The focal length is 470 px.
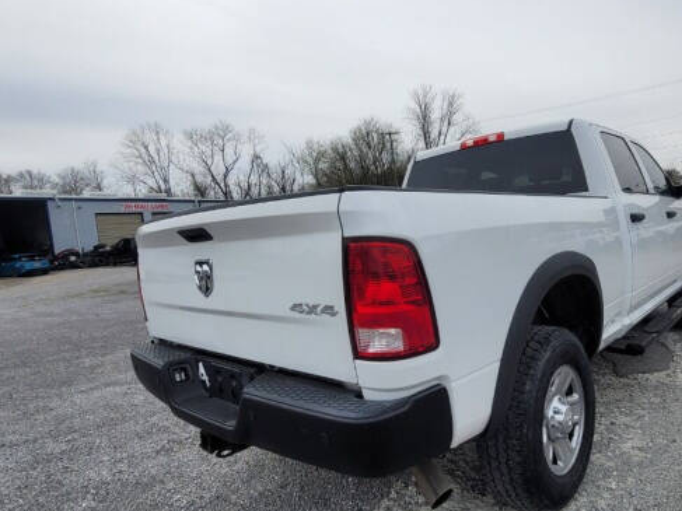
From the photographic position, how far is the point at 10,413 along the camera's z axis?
4.45 m

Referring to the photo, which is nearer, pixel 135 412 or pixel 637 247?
pixel 637 247

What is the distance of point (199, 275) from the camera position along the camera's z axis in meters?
2.16

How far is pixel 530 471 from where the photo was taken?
179 cm

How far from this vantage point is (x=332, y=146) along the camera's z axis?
44.3 m

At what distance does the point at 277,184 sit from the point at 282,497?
56.1m

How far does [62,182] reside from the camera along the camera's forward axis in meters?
72.4

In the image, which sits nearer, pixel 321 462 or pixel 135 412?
pixel 321 462

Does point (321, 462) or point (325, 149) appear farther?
point (325, 149)

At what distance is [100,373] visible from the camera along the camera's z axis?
5441 millimetres

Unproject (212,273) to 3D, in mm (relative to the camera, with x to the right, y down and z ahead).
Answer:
(-519, 81, 2086)

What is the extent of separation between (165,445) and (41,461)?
2.59 ft

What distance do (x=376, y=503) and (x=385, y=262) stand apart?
1508mm

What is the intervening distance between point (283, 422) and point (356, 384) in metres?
0.28

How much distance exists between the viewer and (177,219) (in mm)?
2346

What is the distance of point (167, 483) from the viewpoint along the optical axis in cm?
284

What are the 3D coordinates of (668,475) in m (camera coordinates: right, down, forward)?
(1.69, 1.14, 2.15)

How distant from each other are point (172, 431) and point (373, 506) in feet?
5.99

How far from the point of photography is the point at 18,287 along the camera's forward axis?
19.7 metres

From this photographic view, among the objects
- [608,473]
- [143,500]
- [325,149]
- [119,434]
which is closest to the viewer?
[608,473]

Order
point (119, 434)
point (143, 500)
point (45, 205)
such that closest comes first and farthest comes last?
point (143, 500)
point (119, 434)
point (45, 205)

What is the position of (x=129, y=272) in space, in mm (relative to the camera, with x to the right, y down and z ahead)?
(-8535, 750, 21214)

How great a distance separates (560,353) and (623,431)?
122 cm
